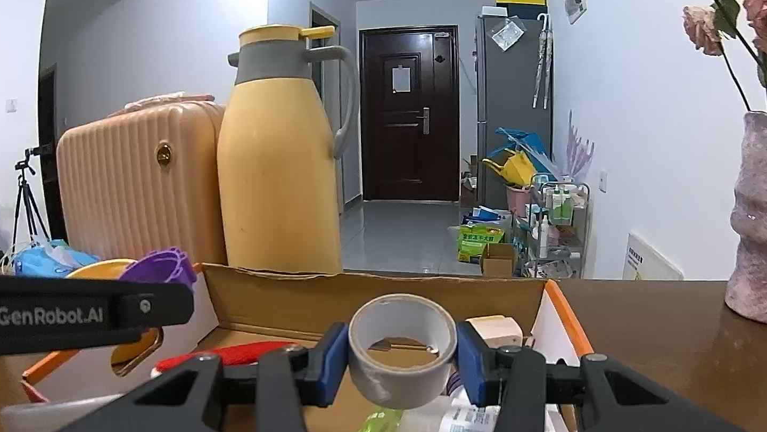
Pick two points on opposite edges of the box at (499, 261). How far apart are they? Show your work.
True span ~ 19.5 cm
Opposite edges: (480, 261), (516, 261)
Span in pixels = 516 - 480 = 36 px
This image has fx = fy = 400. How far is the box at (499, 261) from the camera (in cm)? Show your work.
Depth = focal length * true span / span in pixels = 400 * 19.5 / 36 = 216.7 cm
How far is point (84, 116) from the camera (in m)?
2.778
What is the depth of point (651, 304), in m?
0.394
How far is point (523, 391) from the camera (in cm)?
7.6
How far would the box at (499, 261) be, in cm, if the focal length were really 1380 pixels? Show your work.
Depth = focal length * true span / span in pixels = 1380 * 19.5 / 36 = 747.5 cm
